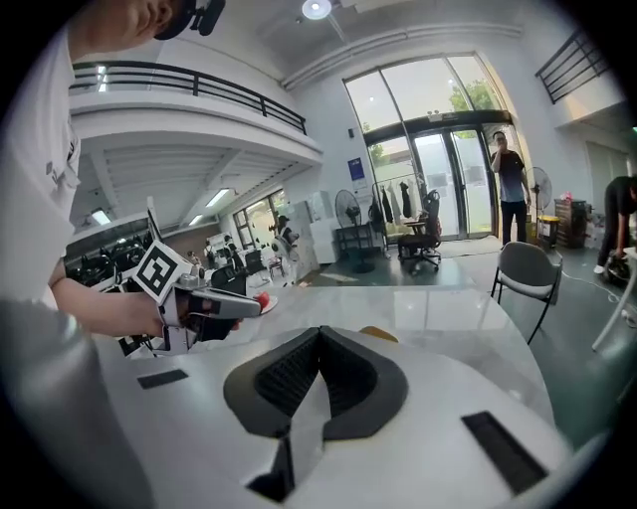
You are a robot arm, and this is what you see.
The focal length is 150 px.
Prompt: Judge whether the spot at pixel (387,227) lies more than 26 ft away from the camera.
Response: No

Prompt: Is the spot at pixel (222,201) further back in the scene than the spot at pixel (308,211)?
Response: Yes

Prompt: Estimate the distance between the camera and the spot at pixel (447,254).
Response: 7 ft

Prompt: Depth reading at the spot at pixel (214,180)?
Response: 8 ft

